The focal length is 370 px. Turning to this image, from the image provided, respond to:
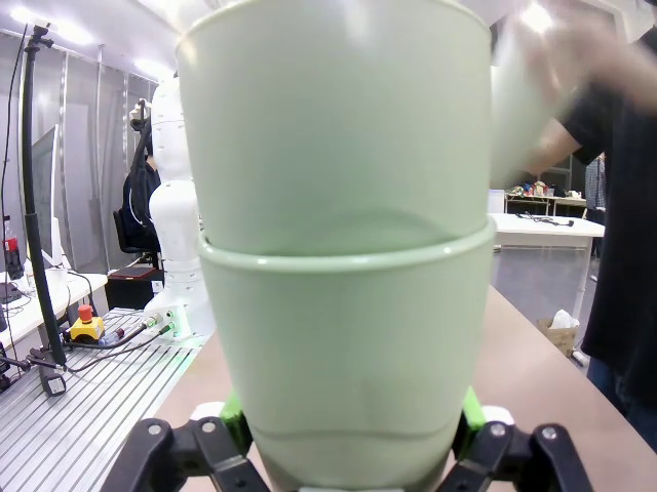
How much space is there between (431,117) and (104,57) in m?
4.734

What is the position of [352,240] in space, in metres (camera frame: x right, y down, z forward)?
(0.004, -0.003, 0.068)

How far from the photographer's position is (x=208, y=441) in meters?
0.092

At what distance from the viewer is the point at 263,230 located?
0.233 ft

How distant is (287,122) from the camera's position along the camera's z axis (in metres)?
0.062

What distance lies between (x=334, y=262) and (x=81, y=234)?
14.705 feet

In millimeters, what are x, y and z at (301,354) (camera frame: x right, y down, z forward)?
(-6, 21, 76)

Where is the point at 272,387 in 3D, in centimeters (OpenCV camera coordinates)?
(-1.3, 3.1, 8.3)

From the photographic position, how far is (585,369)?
6.528 ft

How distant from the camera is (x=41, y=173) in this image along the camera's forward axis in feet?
2.618

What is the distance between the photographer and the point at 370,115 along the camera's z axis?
0.200 ft

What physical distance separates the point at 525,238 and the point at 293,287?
2.012m

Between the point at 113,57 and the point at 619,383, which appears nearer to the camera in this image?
the point at 619,383

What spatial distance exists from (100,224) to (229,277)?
15.519ft

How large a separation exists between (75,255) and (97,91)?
77.32 inches

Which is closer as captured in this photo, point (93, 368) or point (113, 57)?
point (93, 368)

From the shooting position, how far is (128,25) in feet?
9.085

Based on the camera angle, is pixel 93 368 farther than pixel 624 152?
Yes

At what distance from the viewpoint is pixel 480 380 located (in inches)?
18.53

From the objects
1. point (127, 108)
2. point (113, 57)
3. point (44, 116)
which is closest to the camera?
point (44, 116)

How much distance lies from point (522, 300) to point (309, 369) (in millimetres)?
3833

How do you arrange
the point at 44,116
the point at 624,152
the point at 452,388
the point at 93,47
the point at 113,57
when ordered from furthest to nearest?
1. the point at 113,57
2. the point at 93,47
3. the point at 44,116
4. the point at 624,152
5. the point at 452,388

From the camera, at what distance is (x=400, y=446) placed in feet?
0.284
